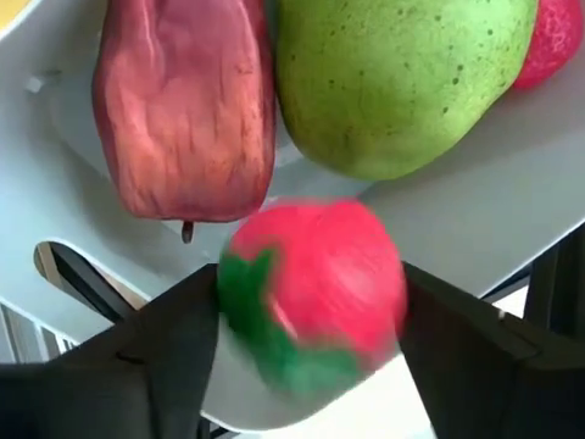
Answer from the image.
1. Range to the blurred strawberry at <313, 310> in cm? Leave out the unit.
8.3
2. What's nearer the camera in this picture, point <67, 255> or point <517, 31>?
point <517, 31>
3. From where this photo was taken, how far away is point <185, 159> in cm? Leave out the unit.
10.6
